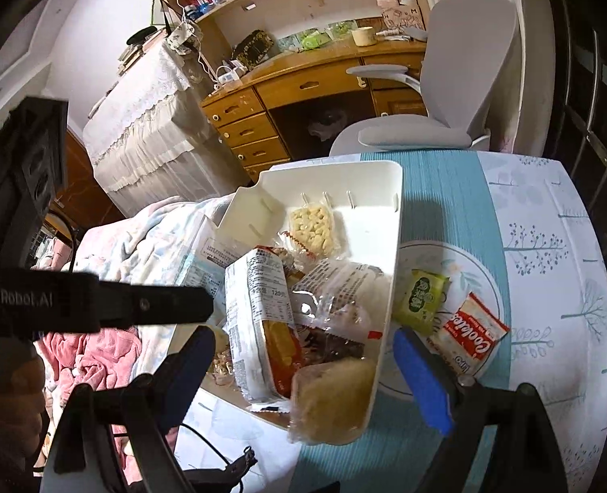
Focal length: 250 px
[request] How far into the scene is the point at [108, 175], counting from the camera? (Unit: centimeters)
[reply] Around 151.4 cm.
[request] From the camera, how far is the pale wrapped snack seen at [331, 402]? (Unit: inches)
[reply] The camera is 5.9 in from the pale wrapped snack seen at [331, 402].
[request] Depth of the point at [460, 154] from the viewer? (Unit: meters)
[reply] I'd estimate 0.359 m.
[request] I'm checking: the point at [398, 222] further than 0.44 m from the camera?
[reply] No
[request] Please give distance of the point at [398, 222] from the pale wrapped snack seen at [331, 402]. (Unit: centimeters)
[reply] Around 17.4 cm, point to point.
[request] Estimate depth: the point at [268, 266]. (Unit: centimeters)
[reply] I'd say 24.5 cm.
